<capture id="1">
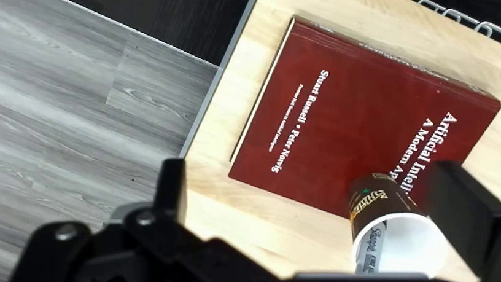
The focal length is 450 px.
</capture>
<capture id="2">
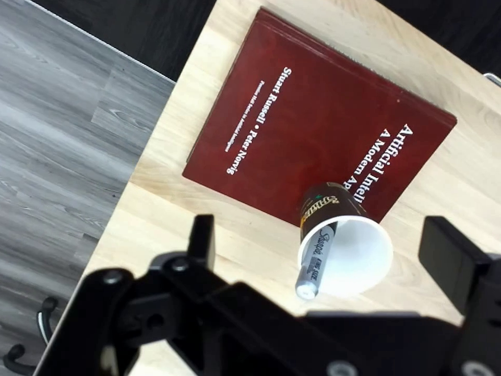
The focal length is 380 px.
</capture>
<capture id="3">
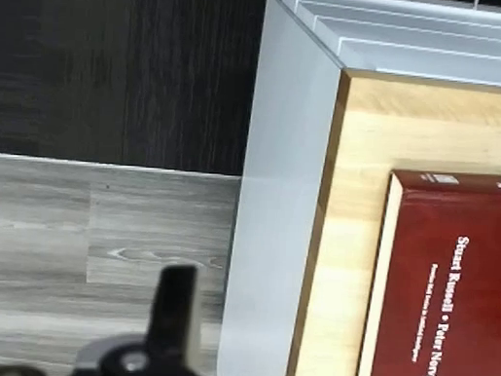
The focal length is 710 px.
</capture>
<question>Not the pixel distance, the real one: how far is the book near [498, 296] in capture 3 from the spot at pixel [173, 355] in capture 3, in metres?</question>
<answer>~0.469 metres</answer>
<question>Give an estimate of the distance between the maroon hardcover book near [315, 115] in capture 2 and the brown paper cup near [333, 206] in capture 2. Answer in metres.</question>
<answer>~0.105 metres</answer>
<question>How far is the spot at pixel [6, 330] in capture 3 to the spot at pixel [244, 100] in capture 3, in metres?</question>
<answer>~0.727 metres</answer>
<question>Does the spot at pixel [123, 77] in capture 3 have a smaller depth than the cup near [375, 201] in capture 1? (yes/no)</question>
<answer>no</answer>
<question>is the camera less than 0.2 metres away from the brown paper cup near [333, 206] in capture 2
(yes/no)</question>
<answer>no</answer>
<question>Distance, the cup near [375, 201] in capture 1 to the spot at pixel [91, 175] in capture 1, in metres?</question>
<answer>~1.323 metres</answer>
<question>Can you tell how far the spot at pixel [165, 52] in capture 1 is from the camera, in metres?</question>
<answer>~1.388 metres</answer>
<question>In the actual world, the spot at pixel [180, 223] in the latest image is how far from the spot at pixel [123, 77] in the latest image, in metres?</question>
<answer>~0.326 metres</answer>
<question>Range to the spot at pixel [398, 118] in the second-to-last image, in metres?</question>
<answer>~0.412 metres</answer>
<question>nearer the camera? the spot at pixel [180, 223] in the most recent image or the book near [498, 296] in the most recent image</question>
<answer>the book near [498, 296] in the most recent image</answer>
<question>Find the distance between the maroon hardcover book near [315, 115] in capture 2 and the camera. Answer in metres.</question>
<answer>~0.410 metres</answer>
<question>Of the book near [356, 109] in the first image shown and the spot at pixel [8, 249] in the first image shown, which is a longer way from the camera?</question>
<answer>the spot at pixel [8, 249] in the first image shown</answer>
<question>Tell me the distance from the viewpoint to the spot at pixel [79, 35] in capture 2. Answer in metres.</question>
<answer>~1.221 metres</answer>
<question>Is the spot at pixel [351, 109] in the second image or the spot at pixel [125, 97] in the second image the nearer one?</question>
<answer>the spot at pixel [351, 109] in the second image</answer>
